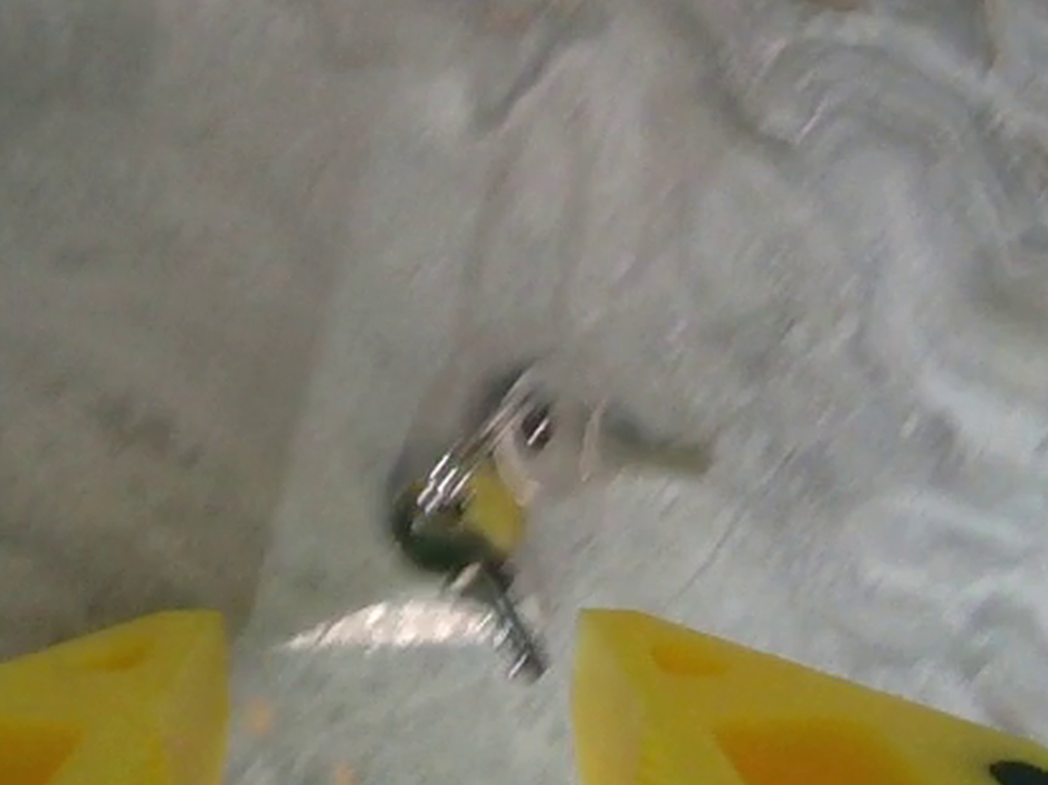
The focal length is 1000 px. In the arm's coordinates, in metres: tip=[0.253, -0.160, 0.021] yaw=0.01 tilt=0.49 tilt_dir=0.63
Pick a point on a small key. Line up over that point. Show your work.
Small key: pixel (472, 512)
Going straight down, the gripper lands at: (364, 621)
Error right in the image: about 0.012 m
Error up in the image: about 0.010 m
Image right, in the arm's axes = (cos(yaw), sin(yaw)) = (cos(0.01), sin(0.01)) = (1.000, 0.010)
Image up, in the arm's axes = (-sin(yaw), cos(yaw)) = (-0.010, 1.000)
Move = error right * image right + error up * image up = 0.012 * (1.000, 0.010) + 0.010 * (-0.010, 1.000) = (0.012, 0.010) m
Goal = tip + move = (0.253, -0.160) + (0.012, 0.010) = (0.265, -0.150) m
Distance to move = sqrt(0.012^2 + 0.010^2) = 0.016 m
Lined up already (within 0.02 m)? 0.016 < 0.02, so yes
